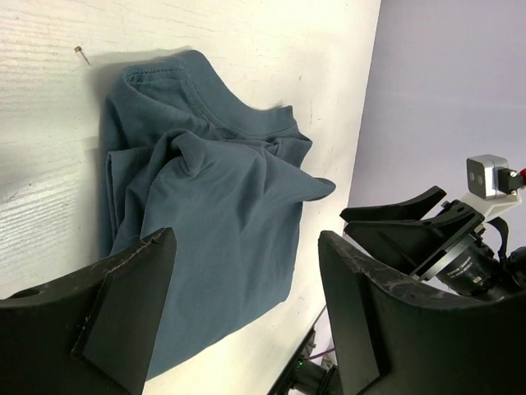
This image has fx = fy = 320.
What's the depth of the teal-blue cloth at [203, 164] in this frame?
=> 7.6 in
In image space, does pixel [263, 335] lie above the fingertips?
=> No
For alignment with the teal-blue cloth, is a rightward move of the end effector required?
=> No
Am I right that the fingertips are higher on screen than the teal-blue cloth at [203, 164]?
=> No
